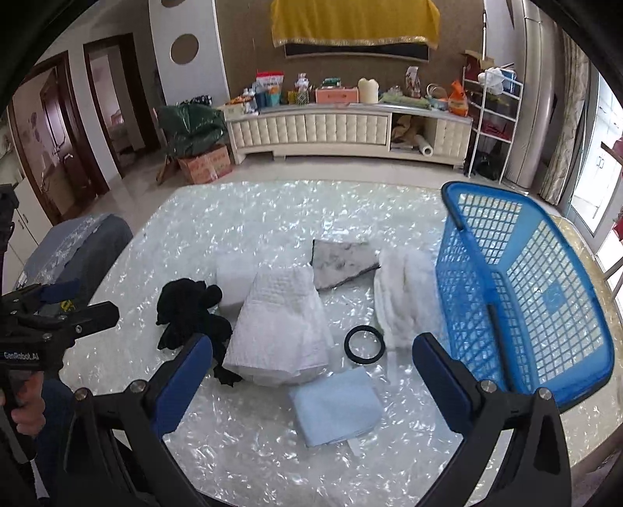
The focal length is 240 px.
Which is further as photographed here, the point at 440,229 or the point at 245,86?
the point at 245,86

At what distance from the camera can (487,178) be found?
4.343 feet

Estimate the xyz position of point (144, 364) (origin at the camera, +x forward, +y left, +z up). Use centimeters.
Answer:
(24.4, 22.8, -13.4)

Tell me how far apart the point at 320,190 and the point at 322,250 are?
0.18m

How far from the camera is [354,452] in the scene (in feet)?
0.57

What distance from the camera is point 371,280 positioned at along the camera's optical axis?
312 mm

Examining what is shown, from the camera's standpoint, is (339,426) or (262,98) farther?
(262,98)

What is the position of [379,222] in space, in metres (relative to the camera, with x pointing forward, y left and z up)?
(0.397, -0.116, 0.074)

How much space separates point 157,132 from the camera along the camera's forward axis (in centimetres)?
242.3

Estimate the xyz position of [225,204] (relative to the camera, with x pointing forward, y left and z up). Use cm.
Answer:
(47.5, 18.7, 12.9)

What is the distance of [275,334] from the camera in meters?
0.22

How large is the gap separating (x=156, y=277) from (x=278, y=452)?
0.34 metres

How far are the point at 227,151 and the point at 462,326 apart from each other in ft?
6.10

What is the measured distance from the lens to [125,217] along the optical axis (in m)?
1.43

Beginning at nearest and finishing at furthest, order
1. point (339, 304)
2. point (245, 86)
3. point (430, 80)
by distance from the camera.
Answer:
point (339, 304), point (430, 80), point (245, 86)

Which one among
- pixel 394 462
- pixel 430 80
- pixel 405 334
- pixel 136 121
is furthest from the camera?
pixel 136 121

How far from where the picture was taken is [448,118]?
1131 mm

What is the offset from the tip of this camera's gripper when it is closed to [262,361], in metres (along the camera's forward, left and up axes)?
(0.074, 0.047, -0.051)

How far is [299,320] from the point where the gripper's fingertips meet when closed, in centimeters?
11.0

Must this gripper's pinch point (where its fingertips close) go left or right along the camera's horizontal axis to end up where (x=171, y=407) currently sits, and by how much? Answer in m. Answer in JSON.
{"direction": "left", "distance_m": 0.052}

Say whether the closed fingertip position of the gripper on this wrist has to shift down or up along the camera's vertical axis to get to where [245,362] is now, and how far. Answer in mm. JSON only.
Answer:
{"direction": "down", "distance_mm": 53}

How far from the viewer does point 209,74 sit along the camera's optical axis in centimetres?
134.0

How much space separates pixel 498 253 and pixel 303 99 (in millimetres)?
1427

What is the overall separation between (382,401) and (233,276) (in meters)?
0.24

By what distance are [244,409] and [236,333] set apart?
0.09 meters

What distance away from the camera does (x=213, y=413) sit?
0.682 ft

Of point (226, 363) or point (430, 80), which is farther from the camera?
point (430, 80)
